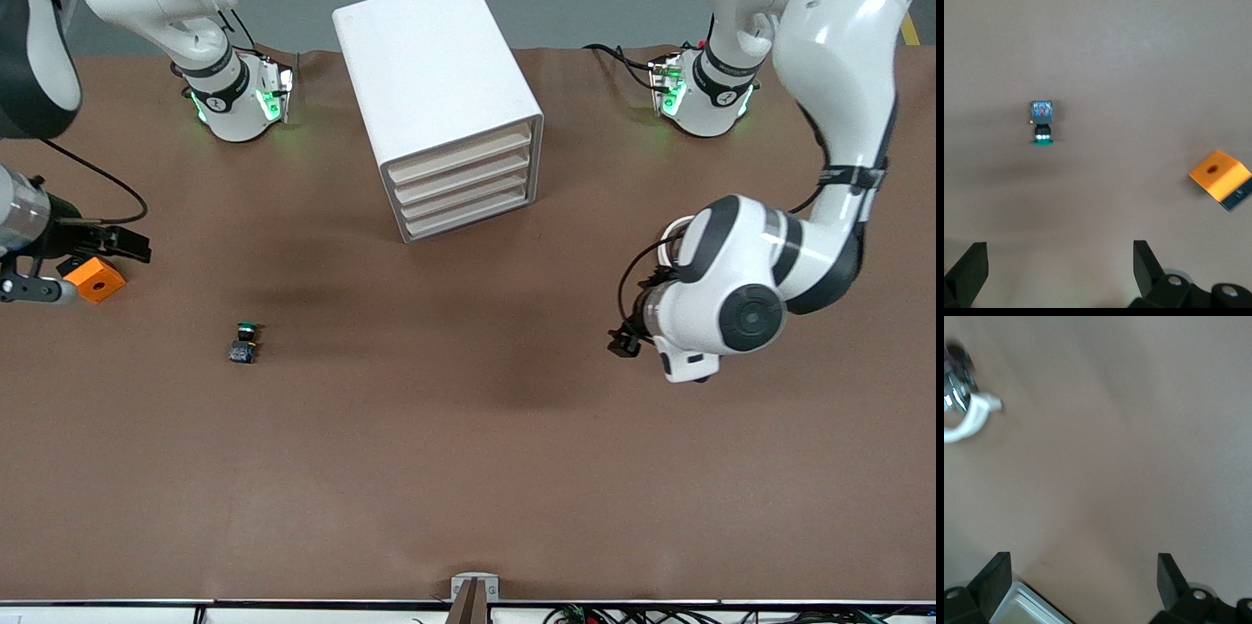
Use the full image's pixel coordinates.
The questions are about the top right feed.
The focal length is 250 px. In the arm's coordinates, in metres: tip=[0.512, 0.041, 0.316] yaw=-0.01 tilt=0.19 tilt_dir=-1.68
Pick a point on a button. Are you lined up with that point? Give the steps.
Button: at (1041, 122)
Where the gripper would land: (1072, 136)
Offset right in the picture ≈ -0.052 m
Offset up in the picture ≈ 0.031 m
Picture right, in the arm's axes = (cos(yaw), sin(yaw)) = (cos(-0.01), sin(-0.01)) = (1.000, -0.010)
Picture up, in the arm's axes = (-sin(yaw), cos(yaw)) = (0.010, 1.000)
Move = offset right · picture right + offset up · picture up = -0.052 · (1.000, -0.010) + 0.031 · (0.010, 1.000) = (-0.052, 0.032) m
Goal = tip + move = (0.512, 0.041) + (-0.052, 0.032) = (0.460, 0.073) m
Distance to move = √((-0.052)² + 0.032²) = 0.061 m
Lined up (within 0.02 m)? 0.061 ≥ 0.02, so no
